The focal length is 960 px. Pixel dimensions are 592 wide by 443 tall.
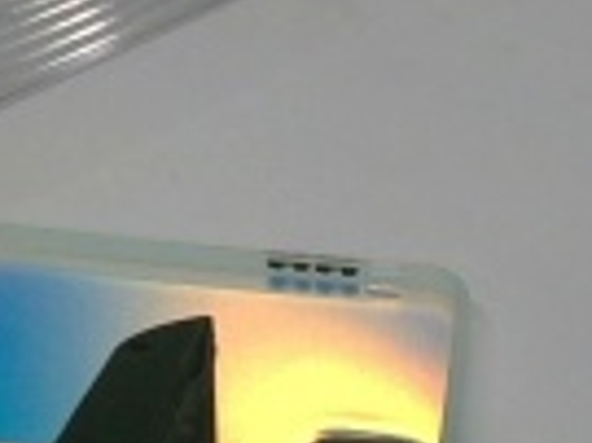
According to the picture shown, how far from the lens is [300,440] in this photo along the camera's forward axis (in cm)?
22.0

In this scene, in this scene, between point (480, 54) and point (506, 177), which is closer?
point (506, 177)

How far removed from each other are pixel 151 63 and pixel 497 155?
126mm

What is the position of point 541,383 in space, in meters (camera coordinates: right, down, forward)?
(0.060, 0.040, 0.228)

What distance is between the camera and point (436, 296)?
25.2 centimetres

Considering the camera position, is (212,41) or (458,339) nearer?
(458,339)

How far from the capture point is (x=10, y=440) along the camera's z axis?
225mm

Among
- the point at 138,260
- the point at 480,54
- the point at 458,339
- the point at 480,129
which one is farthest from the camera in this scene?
the point at 480,54

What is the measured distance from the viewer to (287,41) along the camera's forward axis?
34.8cm

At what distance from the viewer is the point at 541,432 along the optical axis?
21.7cm

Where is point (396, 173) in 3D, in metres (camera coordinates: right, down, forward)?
(0.031, -0.014, 0.291)

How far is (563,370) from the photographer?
0.757ft

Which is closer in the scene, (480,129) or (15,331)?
(15,331)

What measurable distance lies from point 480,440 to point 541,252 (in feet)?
0.219

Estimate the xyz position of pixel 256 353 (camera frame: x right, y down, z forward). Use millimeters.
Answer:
(-10, 34, 241)

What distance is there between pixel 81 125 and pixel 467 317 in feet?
0.480

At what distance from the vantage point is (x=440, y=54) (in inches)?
13.30

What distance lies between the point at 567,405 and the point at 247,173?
12.2 centimetres

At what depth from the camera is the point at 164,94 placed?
329mm

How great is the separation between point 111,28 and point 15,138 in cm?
6.5

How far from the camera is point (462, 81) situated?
325 mm

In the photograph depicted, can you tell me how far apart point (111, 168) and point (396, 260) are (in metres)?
0.096

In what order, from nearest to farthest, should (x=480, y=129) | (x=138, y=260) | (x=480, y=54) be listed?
(x=138, y=260) → (x=480, y=129) → (x=480, y=54)
